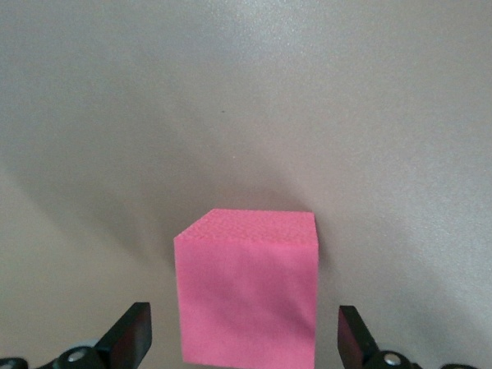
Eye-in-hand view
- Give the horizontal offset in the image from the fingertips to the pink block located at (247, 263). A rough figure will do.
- right: 3 mm
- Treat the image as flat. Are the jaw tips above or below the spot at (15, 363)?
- above
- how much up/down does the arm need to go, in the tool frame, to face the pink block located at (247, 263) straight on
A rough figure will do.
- up: 40 mm
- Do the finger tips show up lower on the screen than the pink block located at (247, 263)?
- yes
